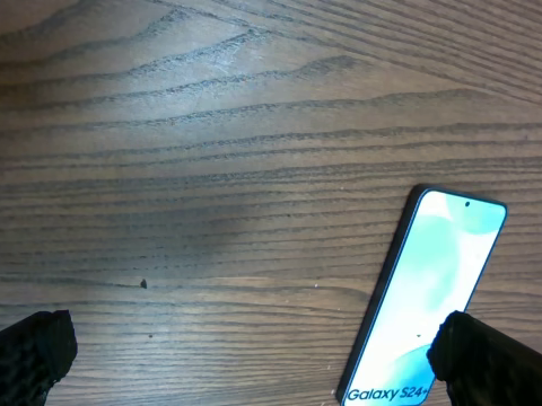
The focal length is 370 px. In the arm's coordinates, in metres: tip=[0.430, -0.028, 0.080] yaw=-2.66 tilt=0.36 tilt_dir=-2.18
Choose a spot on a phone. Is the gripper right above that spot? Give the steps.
Phone: at (453, 220)
Spot straight below the gripper: (179, 223)
Gap right in the image: about 0.161 m
Gap up in the image: about -0.011 m
Image right, in the arm's axes = (cos(yaw), sin(yaw)) = (cos(-2.66), sin(-2.66)) = (-0.886, -0.463)
Image up, in the arm's axes = (-sin(yaw), cos(yaw)) = (0.463, -0.886)
Move = gap right * image right + gap up * image up = 0.161 * (-0.886, -0.463) + (-0.011) * (0.463, -0.886) = (-0.148, -0.065) m
Goal = tip + move = (0.430, -0.028) + (-0.148, -0.065) = (0.282, -0.093) m
Length of the move = sqrt((-0.148)^2 + (-0.065)^2) = 0.162 m
Lined up (within 0.02 m)? 0.162 >= 0.02, so no
